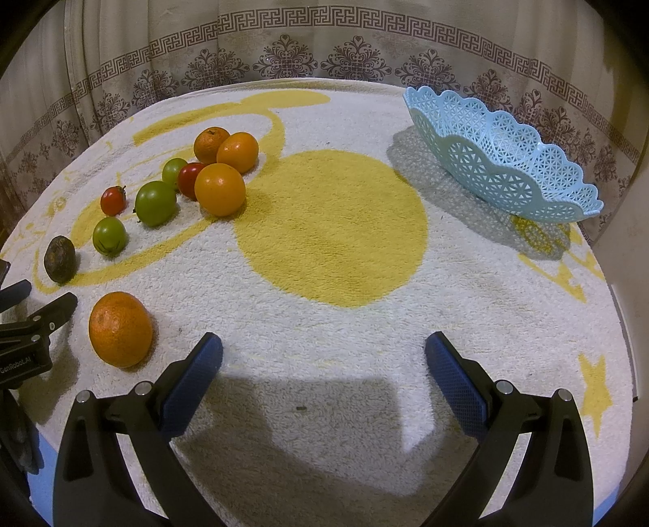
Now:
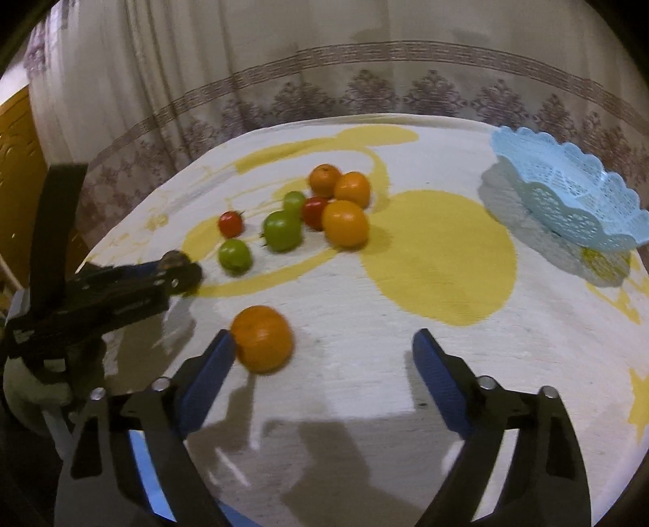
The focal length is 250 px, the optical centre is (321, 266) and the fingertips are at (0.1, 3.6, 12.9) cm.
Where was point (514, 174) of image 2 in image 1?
[427, 128]
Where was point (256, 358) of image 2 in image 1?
[113, 355]
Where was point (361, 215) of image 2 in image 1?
[237, 179]
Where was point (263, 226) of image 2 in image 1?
[135, 200]
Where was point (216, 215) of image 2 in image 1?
[105, 193]
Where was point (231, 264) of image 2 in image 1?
[104, 246]
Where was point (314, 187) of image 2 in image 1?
[198, 152]
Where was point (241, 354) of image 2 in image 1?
[99, 351]
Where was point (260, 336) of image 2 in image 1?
[113, 328]
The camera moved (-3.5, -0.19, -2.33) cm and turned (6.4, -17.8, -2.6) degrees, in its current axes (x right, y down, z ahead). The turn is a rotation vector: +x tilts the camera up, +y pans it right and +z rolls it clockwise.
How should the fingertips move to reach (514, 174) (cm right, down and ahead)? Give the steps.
Same point in image 1: (427, 128)
Lens distortion: too large to triangulate
Depth by eye ≈ 15.1 cm
Right of the camera ≈ 16.1 cm
Down from the camera ≈ -7.6 cm
Offset = (right, down, depth) − fingertips = (16.1, -7.6, 15.1) − (0.1, 3.6, 12.9) = (16.0, -11.2, 2.2) cm
Would the fingertips close on that exact spot? no
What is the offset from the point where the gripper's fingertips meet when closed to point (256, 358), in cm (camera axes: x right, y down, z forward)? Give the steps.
Same point in image 1: (113, 355)
Lens distortion: too large to triangulate
Depth by eye ≈ 13.0 cm
Right of the camera ≈ -3.6 cm
Down from the camera ≈ 5.1 cm
Offset = (right, down, depth) − fingertips = (-3.6, 5.1, 13.0) − (0.1, 3.6, 12.9) = (-3.7, 1.5, 0.1) cm
Would the fingertips close on that exact spot? maybe
